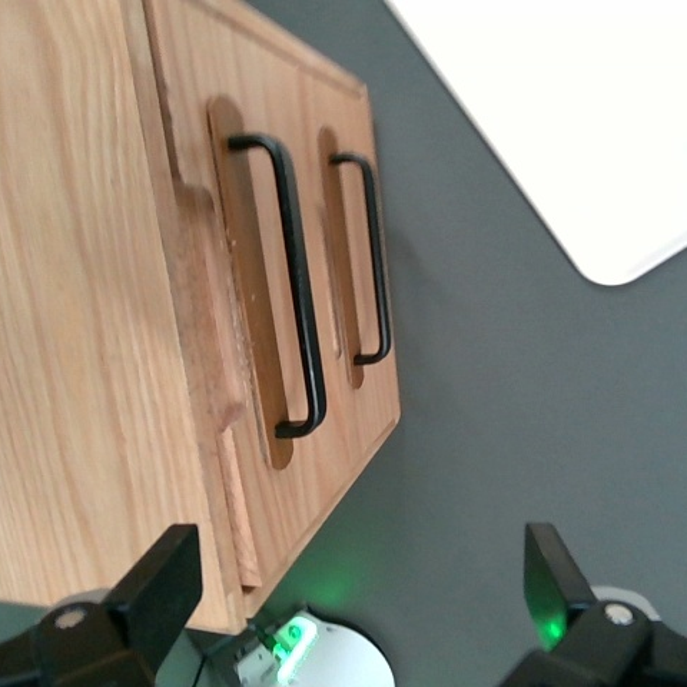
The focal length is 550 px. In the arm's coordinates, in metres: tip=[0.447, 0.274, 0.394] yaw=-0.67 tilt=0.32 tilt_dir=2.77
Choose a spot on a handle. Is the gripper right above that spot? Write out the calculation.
Handle: at (377, 254)
Spot straight below the gripper: (511, 306)
Error right in the picture: about -0.091 m
Error up in the picture: about 0.059 m
Picture right, in the arm's axes = (cos(yaw), sin(yaw)) = (cos(-0.67), sin(-0.67)) = (0.784, -0.621)
Picture up, in the arm's axes = (-sin(yaw), cos(yaw)) = (0.621, 0.784)
Move = error right * picture right + error up * picture up = -0.091 * (0.784, -0.621) + 0.059 * (0.621, 0.784) = (-0.035, 0.103) m
Target = tip + move = (0.447, 0.274) + (-0.035, 0.103) = (0.412, 0.377) m
Distance to move = sqrt((-0.035)^2 + 0.103^2) = 0.109 m
Lined up (within 0.02 m)? 0.109 >= 0.02, so no
